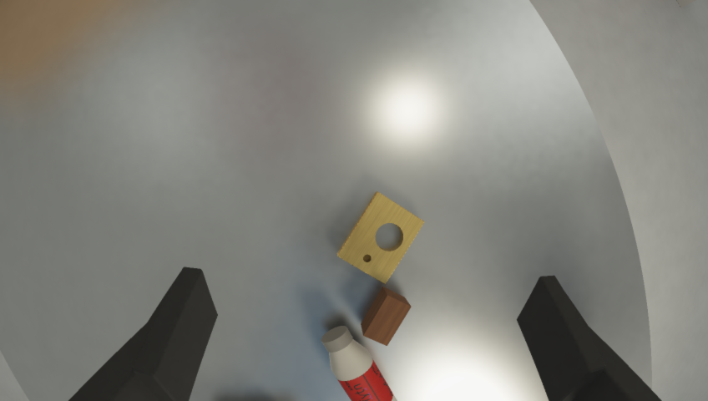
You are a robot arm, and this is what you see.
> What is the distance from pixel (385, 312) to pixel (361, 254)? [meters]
0.063
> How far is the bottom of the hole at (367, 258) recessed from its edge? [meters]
0.012
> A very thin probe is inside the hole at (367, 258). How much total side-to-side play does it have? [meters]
0.008
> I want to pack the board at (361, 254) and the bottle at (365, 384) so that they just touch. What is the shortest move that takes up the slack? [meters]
0.058
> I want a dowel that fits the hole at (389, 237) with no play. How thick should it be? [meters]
0.028
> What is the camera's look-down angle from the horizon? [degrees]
86
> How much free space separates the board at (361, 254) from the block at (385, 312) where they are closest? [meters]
0.007
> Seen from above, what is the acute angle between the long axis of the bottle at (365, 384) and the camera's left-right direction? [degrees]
64
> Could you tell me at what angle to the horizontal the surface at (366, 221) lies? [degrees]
0
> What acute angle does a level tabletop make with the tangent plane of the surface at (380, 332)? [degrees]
0
